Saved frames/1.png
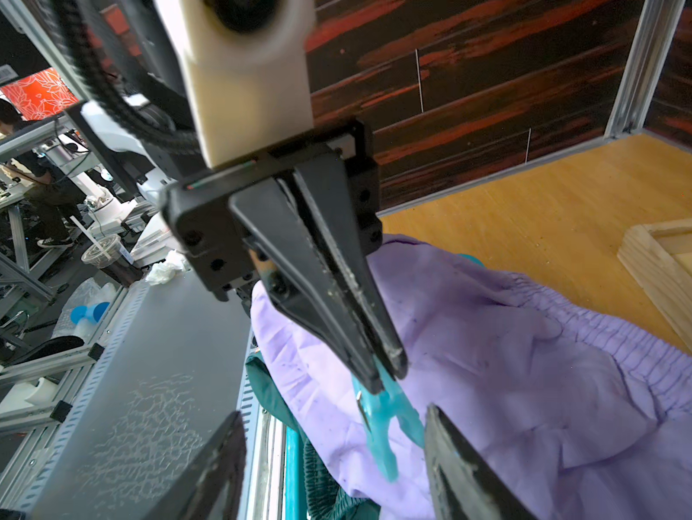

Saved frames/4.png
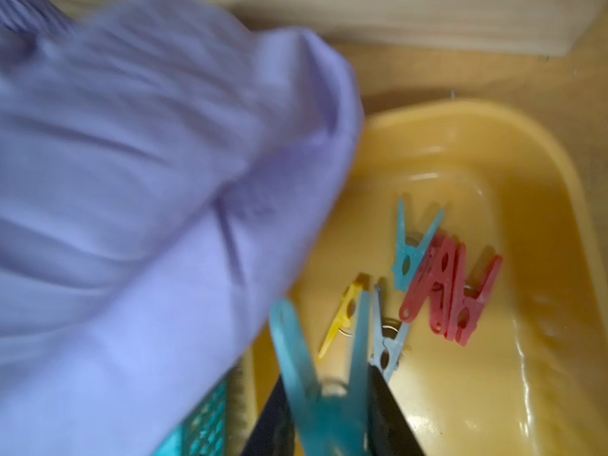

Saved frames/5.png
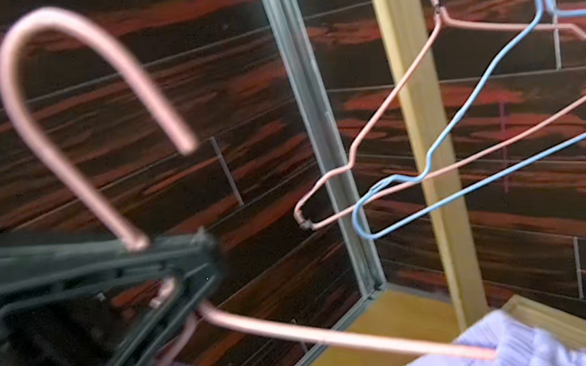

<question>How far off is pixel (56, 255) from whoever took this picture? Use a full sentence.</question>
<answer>The distance from the camera to pixel (56, 255) is 19.0 cm.</answer>
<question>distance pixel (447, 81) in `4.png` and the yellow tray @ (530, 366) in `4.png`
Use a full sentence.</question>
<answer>The vector from pixel (447, 81) in `4.png` to the yellow tray @ (530, 366) in `4.png` has a length of 17.8 cm.</answer>
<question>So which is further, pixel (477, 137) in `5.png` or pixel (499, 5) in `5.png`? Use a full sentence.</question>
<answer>Of pixel (477, 137) in `5.png` and pixel (499, 5) in `5.png`, the one sitting further away is pixel (477, 137) in `5.png`.</answer>
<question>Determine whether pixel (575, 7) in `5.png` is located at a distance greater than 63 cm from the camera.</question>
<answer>no</answer>
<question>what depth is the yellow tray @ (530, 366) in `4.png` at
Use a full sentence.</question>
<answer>As far as I can tell, the yellow tray @ (530, 366) in `4.png` is 15.9 cm from the camera.</answer>
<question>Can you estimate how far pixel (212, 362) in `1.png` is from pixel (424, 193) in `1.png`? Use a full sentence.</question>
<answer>A string stretched from pixel (424, 193) in `1.png` to pixel (212, 362) in `1.png` would measure 60.4 cm.</answer>
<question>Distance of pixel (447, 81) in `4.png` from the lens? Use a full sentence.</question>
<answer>Seen from the camera, pixel (447, 81) in `4.png` lies at a depth of 19.7 cm.</answer>
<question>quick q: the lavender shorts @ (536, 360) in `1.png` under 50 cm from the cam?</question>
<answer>yes</answer>
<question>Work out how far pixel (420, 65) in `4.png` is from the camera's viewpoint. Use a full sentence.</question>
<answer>Measured from the camera, pixel (420, 65) in `4.png` is 20.4 cm away.</answer>
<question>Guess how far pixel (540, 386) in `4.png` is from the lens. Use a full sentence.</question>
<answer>The range from the camera to pixel (540, 386) in `4.png` is 15.5 cm.</answer>
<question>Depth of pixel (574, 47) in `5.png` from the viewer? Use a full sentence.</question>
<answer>The distance between the camera and pixel (574, 47) in `5.png` comes out to 48.4 cm.</answer>
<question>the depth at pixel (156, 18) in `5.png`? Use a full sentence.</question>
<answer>The scene depth at pixel (156, 18) in `5.png` is 73.8 cm.</answer>
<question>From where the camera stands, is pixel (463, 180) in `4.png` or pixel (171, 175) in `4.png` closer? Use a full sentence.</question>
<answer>Comparing pixel (463, 180) in `4.png` with pixel (171, 175) in `4.png`, the nearer to the camera is pixel (171, 175) in `4.png`.</answer>
